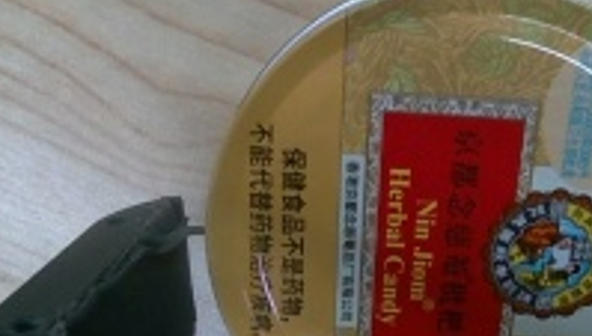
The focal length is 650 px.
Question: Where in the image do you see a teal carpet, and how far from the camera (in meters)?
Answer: I'd need a view that shows the teal carpet, and this one doesn't.

Question: Where in the image can you see a tin?
Answer: column 465, row 221

Question: Which one's nearer, the spot at column 438, row 28 or the spot at column 63, row 239?
Answer: The spot at column 438, row 28

Question: The spot at column 584, row 221 is how far from the camera? No need to be exact.
Answer: 0.08 meters

